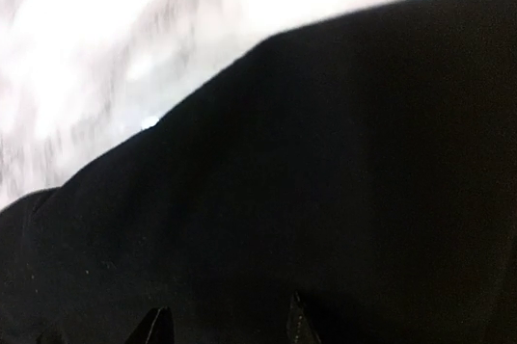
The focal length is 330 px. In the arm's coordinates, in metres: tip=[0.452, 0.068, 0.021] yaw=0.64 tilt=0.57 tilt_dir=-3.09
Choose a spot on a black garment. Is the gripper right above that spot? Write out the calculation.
Black garment: at (354, 167)
Going straight down, the gripper lands at: (246, 303)
Offset right in the picture ~ 0.031 m
Offset up in the picture ~ 0.050 m
Picture right, in the arm's axes = (cos(yaw), sin(yaw)) = (cos(0.64), sin(0.64)) = (0.802, 0.597)
Picture up, in the arm's axes = (-sin(yaw), cos(yaw)) = (-0.597, 0.802)
Move = offset right * picture right + offset up * picture up = 0.031 * (0.802, 0.597) + 0.050 * (-0.597, 0.802) = (-0.005, 0.059) m
Target = tip + move = (0.452, 0.068) + (-0.005, 0.059) = (0.447, 0.127) m
Length of the move = sqrt((-0.005)**2 + 0.059**2) = 0.059 m
Lined up (within 0.02 m)? 0.059 >= 0.02, so no
